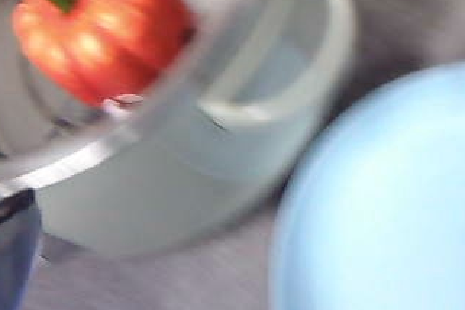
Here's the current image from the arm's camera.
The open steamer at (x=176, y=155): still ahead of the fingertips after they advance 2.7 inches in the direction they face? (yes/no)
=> yes
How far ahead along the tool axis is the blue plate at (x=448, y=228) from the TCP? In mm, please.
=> The blue plate at (x=448, y=228): 148 millimetres.
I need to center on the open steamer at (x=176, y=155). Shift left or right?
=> Pretty sure it's left.
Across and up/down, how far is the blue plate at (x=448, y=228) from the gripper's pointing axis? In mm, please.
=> The gripper should go 85 millimetres right and 105 millimetres down.
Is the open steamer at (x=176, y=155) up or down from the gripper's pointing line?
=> Move the gripper down.
